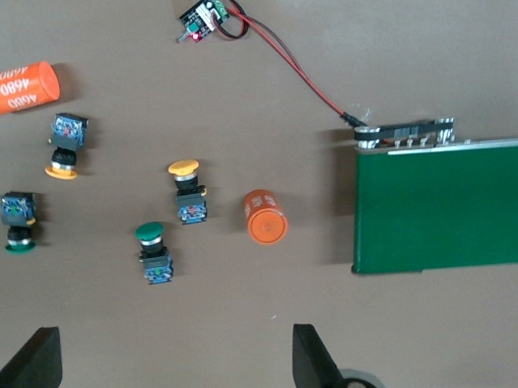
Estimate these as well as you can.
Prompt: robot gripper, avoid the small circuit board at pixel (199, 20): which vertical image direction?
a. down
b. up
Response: a

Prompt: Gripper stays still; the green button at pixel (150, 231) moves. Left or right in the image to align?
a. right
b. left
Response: a

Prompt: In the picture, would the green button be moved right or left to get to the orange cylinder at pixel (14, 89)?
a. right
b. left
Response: b

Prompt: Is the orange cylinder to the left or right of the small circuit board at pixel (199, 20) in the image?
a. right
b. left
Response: b

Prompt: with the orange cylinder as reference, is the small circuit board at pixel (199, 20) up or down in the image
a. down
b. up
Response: b

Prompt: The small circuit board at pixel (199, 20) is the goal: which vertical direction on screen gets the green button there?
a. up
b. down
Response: a

